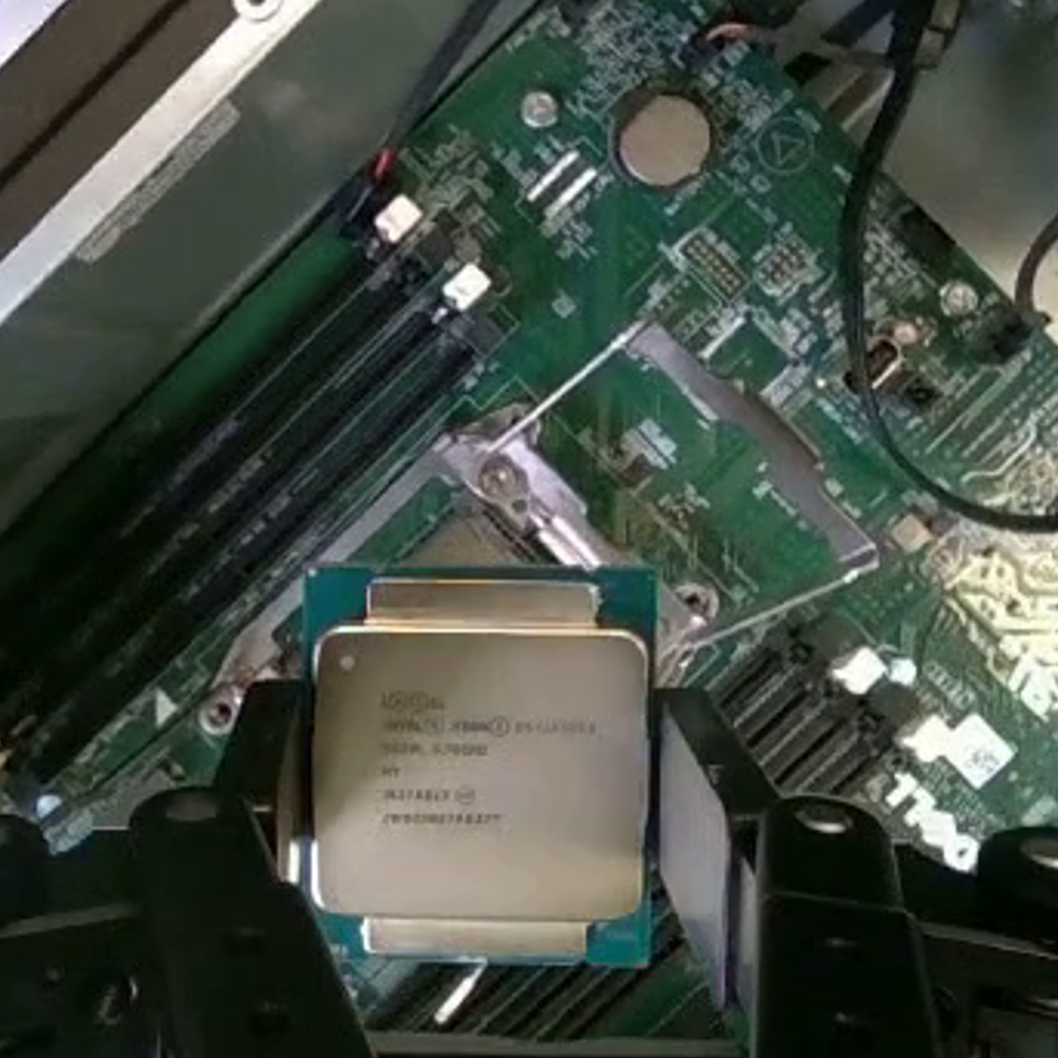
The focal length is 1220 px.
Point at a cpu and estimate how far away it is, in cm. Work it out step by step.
Pixel: (476, 766)
Edge pixels: (471, 569), (471, 960)
Size in the image = 960 - 569 = 391 px
Physical size ≈ 4.4 cm
Depth = focal length * physical size / size in the image = 1220 * 4.4 / 391 = 13.7 cm
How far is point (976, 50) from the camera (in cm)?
27.9
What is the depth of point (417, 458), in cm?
27.2
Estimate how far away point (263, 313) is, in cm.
27.4
